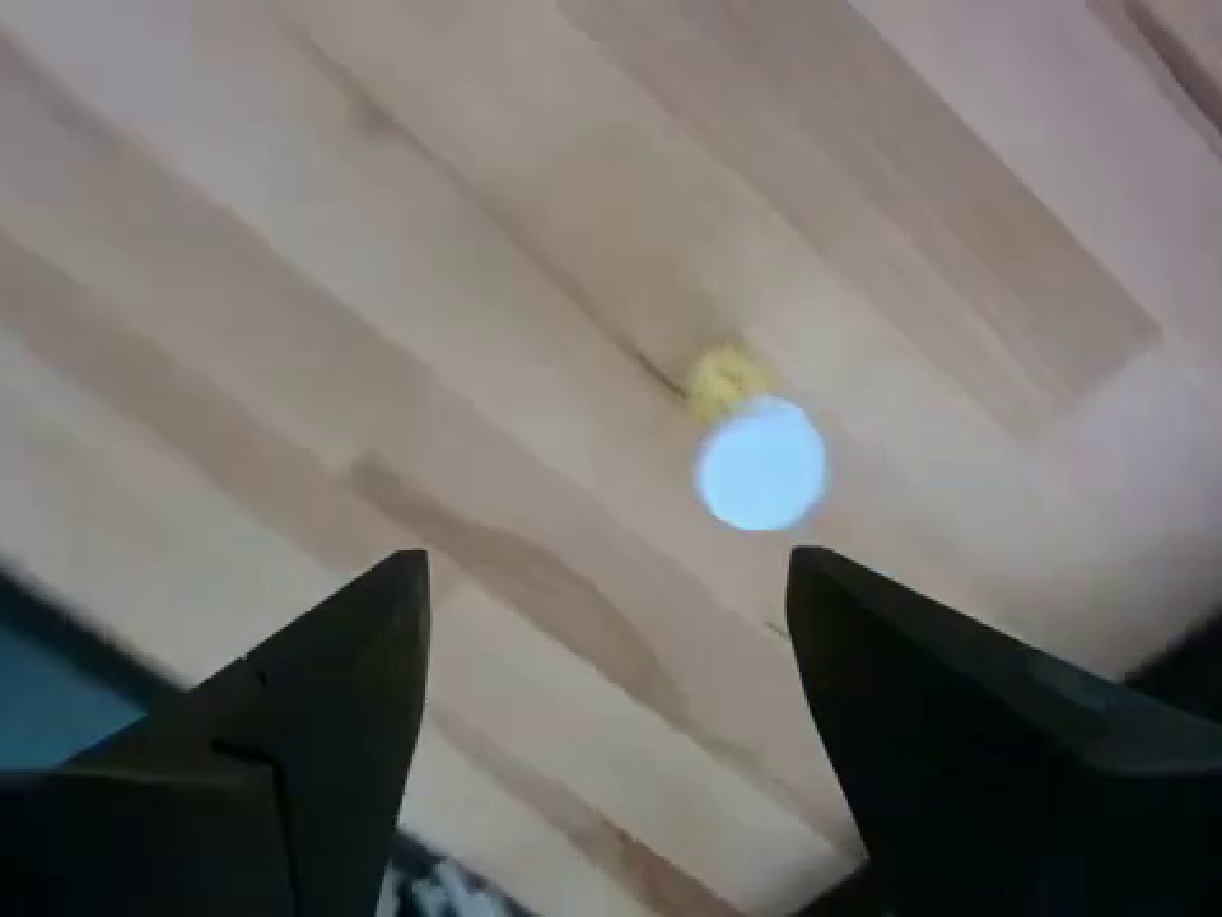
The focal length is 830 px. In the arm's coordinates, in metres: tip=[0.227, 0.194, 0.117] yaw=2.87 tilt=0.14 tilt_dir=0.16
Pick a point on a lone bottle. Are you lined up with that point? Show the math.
Lone bottle: at (762, 469)
Going straight down, the gripper lands at: (650, 341)
Offset right in the image: about 0.024 m
Offset up in the image: about -0.008 m
Image right, in the arm's axes = (cos(yaw), sin(yaw)) = (cos(2.87), sin(2.87)) = (-0.963, 0.268)
Image up, in the arm's axes = (-sin(yaw), cos(yaw)) = (-0.268, -0.963)
Move = offset right * image right + offset up * image up = 0.024 * (-0.963, 0.268) + (-0.008) * (-0.268, -0.963) = (-0.021, 0.014) m
New position = tip + move = (0.227, 0.194) + (-0.021, 0.014) = (0.206, 0.208) m
Length of the move = sqrt((-0.021)^2 + 0.014^2) = 0.025 m
Lined up (within 0.02 m)? 0.025 >= 0.02, so no
